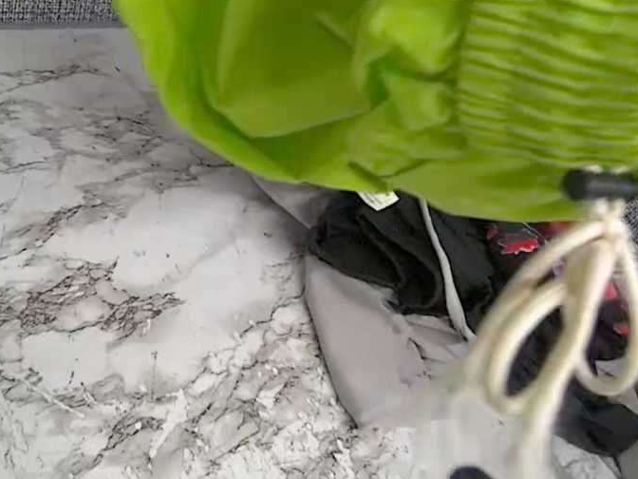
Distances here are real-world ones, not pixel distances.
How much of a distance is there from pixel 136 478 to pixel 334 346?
0.579 ft

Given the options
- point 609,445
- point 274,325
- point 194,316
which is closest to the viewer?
point 194,316

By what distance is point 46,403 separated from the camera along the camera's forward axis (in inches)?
14.67

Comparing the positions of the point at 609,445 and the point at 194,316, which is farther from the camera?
the point at 609,445

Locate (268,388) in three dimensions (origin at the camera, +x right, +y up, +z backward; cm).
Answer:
(-4.0, -9.3, -46.4)

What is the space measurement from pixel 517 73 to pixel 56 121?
0.45 metres

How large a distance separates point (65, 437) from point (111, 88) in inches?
12.38

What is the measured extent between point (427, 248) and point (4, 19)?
1.471ft

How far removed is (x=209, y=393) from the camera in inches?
17.18

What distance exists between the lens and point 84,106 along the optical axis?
53.5 centimetres

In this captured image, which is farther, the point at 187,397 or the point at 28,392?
the point at 187,397

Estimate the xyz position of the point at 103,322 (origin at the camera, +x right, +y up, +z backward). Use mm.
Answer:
(-147, -54, -424)

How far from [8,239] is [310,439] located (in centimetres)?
24.0

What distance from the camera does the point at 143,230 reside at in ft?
1.59

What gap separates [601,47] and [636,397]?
526mm

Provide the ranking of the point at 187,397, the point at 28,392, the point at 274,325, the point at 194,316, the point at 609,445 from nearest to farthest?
the point at 28,392 < the point at 187,397 < the point at 194,316 < the point at 274,325 < the point at 609,445

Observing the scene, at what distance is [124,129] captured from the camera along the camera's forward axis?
0.54 meters

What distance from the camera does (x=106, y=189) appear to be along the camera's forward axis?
49.0 centimetres

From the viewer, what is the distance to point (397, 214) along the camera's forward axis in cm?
50.2

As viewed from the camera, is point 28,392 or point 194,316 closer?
point 28,392

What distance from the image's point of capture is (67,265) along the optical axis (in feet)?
1.42

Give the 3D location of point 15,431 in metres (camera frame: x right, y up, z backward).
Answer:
(-0.174, -0.105, -0.354)

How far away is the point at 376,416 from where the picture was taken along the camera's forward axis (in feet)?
1.60
